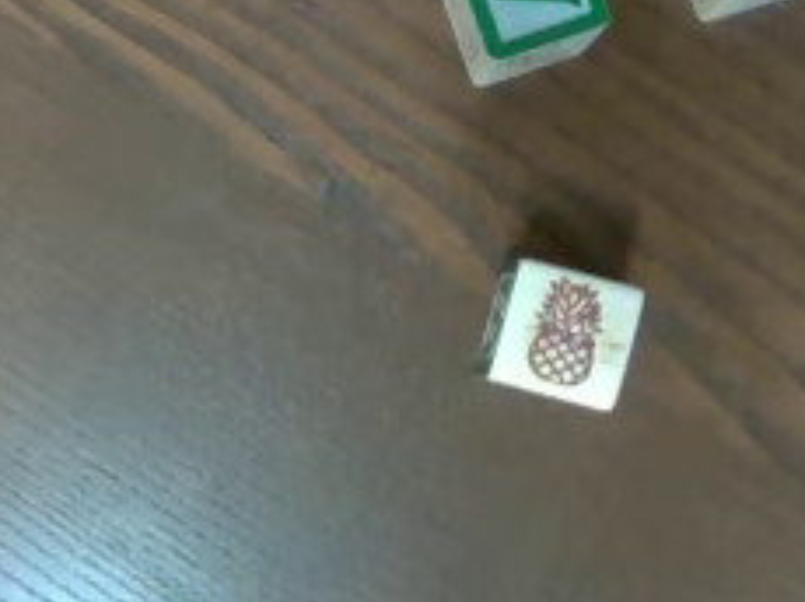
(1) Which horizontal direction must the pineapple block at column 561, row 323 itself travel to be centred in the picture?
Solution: left
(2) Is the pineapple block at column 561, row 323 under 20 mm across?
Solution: no
